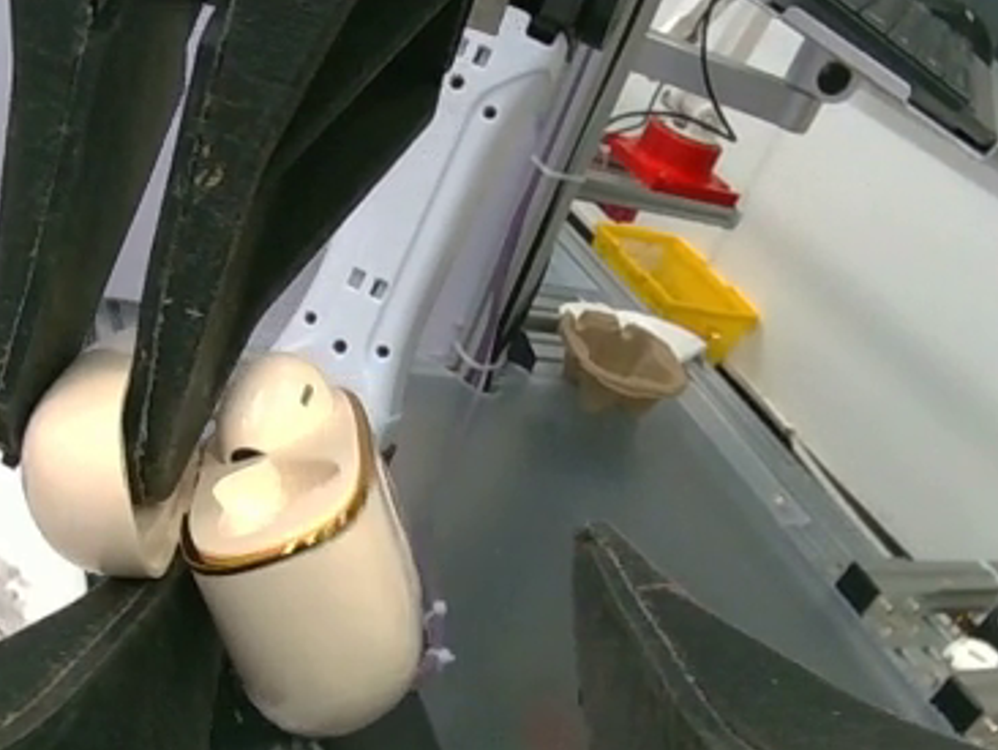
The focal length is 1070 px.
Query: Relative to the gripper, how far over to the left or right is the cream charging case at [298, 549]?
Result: 9 mm to the left
